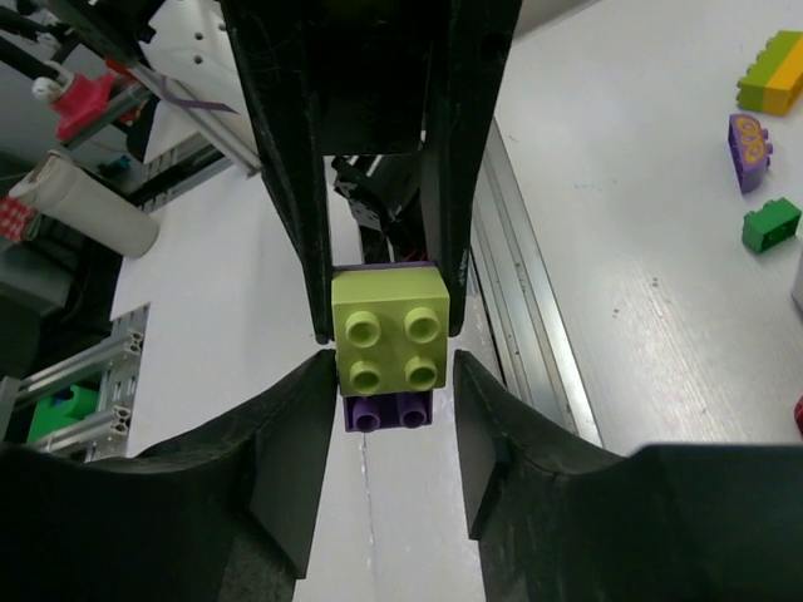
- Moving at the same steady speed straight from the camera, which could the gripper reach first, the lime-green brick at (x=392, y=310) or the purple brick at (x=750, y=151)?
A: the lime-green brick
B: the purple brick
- A
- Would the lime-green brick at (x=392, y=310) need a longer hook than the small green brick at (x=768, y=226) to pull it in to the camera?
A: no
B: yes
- A
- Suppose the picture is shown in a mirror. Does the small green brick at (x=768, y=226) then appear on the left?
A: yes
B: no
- A
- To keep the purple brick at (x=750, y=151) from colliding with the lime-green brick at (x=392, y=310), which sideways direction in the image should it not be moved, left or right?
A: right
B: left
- B
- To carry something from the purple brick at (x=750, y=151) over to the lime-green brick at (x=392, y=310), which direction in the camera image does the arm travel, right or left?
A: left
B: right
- A
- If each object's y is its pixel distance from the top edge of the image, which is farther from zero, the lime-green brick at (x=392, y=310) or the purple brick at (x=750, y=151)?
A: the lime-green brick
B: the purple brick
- A
